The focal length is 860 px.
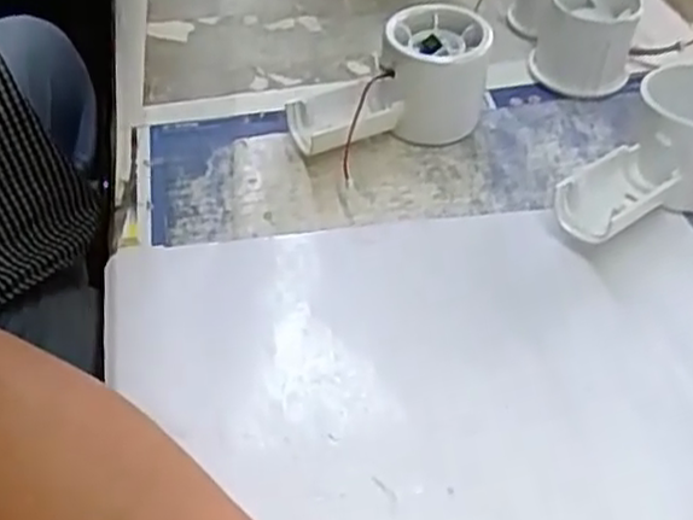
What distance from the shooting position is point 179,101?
20.18 inches

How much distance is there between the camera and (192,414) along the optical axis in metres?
0.356

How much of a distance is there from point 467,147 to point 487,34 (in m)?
0.063

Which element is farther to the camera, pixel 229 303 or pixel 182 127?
pixel 182 127

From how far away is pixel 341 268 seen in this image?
16.33 inches

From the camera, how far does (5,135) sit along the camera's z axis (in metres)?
0.567

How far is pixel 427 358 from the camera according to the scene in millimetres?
379

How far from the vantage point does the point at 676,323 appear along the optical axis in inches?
15.62

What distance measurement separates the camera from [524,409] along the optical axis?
363 millimetres

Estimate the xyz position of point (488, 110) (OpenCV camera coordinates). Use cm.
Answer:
(8.2, -8.8, 50.9)

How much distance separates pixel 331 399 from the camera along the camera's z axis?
0.363 metres

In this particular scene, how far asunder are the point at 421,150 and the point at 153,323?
0.186 metres

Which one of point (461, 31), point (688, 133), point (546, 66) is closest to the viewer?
point (688, 133)

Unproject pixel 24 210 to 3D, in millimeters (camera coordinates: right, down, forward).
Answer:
(-232, -36, 600)

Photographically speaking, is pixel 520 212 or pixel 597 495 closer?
pixel 597 495

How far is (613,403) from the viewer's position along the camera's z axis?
1.196 feet

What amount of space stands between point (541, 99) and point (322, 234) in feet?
0.571

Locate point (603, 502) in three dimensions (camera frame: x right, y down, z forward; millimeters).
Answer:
(97, 92, 335)

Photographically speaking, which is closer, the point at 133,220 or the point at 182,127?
the point at 133,220

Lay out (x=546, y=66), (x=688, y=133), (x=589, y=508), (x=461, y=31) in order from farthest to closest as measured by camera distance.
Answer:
1. (x=546, y=66)
2. (x=461, y=31)
3. (x=688, y=133)
4. (x=589, y=508)

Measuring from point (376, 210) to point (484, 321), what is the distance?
0.297 ft

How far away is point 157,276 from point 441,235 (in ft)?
0.469

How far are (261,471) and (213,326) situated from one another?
0.075m
